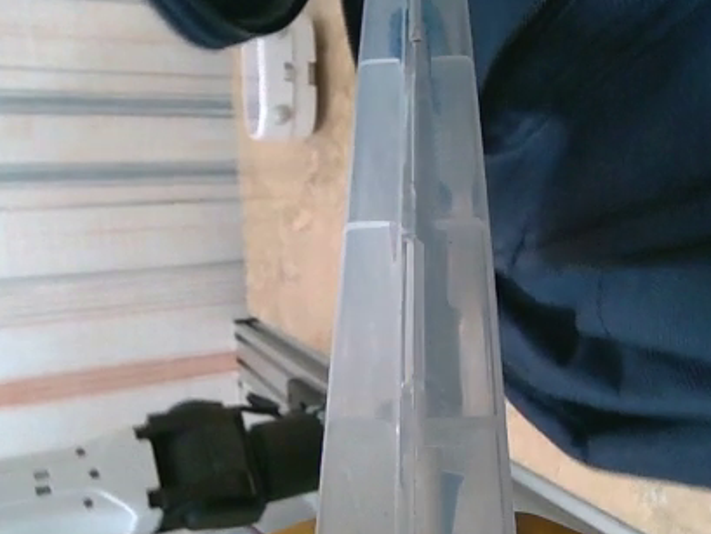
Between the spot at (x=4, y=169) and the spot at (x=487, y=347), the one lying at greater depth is the spot at (x=4, y=169).
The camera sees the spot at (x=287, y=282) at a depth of 63.9 centimetres.
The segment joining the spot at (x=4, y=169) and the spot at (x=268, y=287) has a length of 28.8 centimetres.
